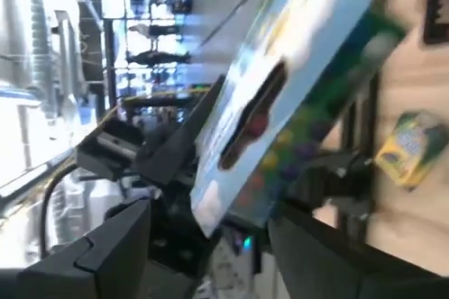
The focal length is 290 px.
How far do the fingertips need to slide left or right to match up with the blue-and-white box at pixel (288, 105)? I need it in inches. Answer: It's 0.8 in to the right.
